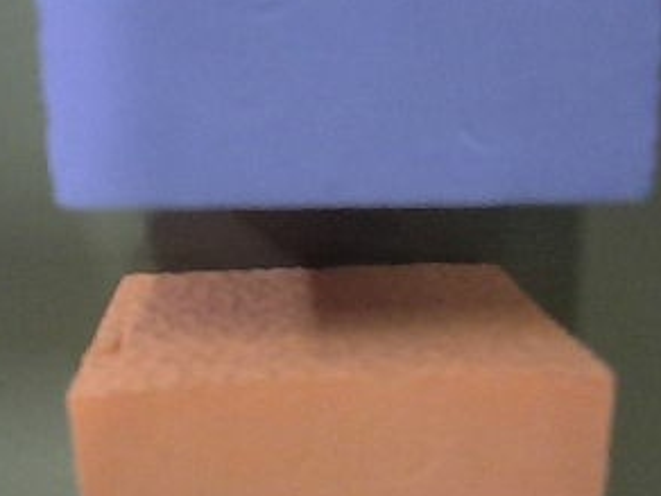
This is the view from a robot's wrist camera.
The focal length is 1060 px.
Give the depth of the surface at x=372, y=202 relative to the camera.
The depth is 106 millimetres.
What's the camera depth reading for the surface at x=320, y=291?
About 145 millimetres from the camera.
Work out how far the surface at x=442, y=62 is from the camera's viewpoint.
Maybe 102 millimetres.
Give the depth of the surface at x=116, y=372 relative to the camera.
Estimated at 114 millimetres.
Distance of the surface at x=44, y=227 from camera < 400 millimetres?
Yes
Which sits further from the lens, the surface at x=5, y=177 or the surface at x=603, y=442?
The surface at x=5, y=177, it's more distant.
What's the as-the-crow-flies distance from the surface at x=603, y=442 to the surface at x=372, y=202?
Estimated: 35 millimetres.
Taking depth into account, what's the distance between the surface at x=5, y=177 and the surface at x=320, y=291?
I get 56 millimetres.
